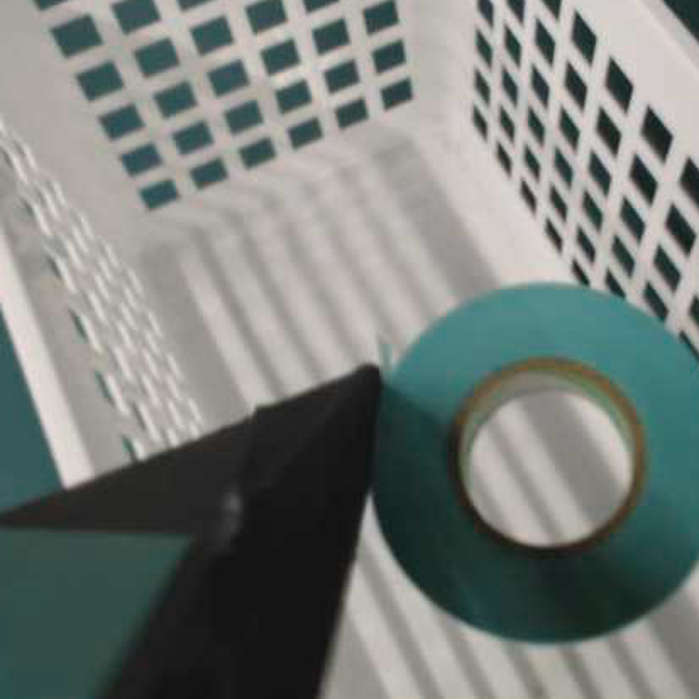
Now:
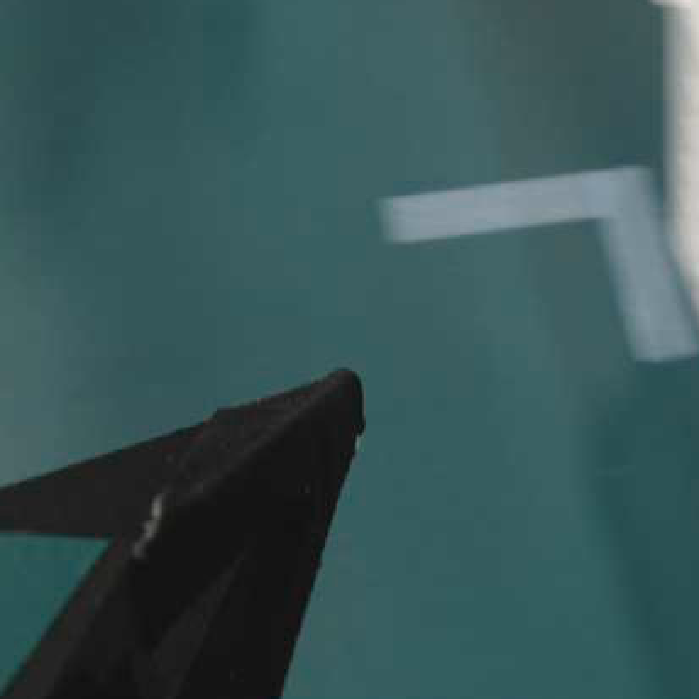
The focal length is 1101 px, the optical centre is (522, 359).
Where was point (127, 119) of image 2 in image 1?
out of view
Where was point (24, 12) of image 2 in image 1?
out of view
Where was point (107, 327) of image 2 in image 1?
out of view
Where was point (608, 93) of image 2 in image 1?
hidden
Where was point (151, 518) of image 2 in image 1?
on the gripper
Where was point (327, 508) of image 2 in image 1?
on the gripper
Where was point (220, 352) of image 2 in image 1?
out of view
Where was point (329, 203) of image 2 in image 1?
out of view
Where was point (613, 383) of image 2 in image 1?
hidden
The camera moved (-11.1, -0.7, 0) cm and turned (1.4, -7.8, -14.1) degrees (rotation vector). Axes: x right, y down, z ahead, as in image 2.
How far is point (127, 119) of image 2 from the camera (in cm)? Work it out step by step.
In image 1: out of view, so can't triangulate
Depth ≈ 38.2 cm
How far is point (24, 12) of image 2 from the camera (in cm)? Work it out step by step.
In image 1: out of view, so can't triangulate
Depth ≈ 40.6 cm
